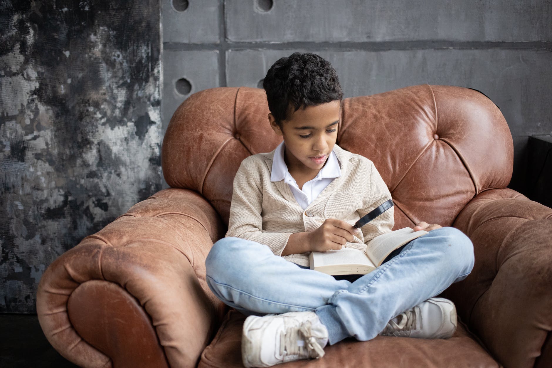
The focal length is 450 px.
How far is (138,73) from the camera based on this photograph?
209 cm

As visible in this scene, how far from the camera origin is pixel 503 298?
1037mm

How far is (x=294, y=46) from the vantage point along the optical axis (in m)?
2.19

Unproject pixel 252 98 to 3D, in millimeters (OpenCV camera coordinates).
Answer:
(-89, -331, 1741)

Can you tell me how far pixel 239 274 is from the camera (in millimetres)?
1059

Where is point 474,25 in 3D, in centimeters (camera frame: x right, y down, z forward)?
(93, -75, 212)

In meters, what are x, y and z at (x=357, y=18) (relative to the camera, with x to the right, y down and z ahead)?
(0.39, -0.79, 2.15)

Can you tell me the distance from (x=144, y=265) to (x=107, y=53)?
55.3 inches

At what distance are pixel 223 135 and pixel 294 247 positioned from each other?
1.95ft

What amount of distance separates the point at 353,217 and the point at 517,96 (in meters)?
1.28

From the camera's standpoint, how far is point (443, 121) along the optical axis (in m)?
1.63

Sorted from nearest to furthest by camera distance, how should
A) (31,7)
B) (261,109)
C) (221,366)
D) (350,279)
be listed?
(221,366)
(350,279)
(261,109)
(31,7)

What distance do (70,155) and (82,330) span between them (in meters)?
1.31

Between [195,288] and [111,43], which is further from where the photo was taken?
[111,43]

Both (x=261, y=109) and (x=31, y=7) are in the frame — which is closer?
(x=261, y=109)

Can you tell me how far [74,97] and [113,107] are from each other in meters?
0.18

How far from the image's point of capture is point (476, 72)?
7.09ft

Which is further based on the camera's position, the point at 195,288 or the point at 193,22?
the point at 193,22

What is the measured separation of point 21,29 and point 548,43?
8.00 feet

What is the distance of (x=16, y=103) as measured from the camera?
208 centimetres

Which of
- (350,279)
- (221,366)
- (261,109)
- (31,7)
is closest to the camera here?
(221,366)

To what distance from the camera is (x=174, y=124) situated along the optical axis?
173 cm

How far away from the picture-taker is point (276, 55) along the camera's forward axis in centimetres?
220
